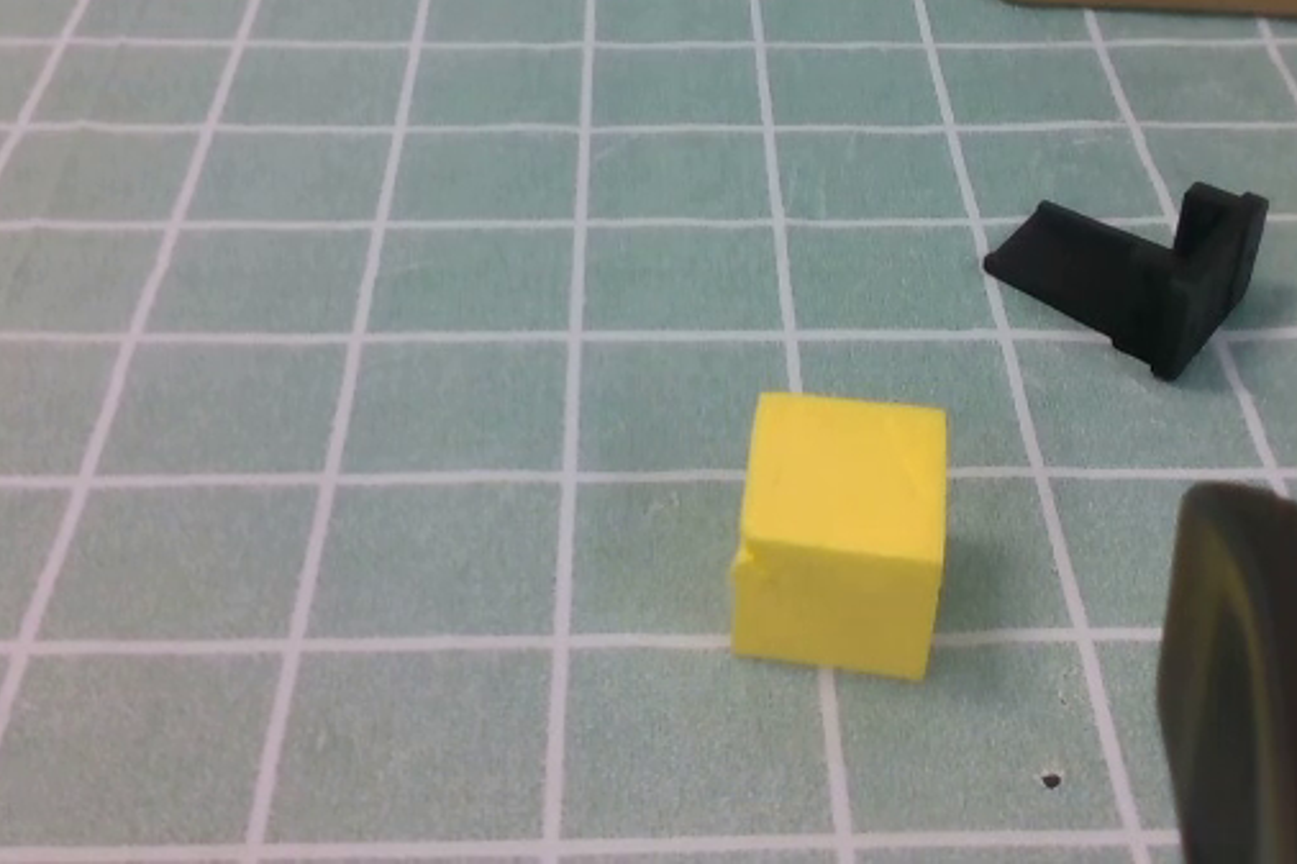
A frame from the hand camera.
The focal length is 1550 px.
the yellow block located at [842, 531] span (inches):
1.9
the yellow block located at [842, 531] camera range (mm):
260
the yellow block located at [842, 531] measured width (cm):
3.4
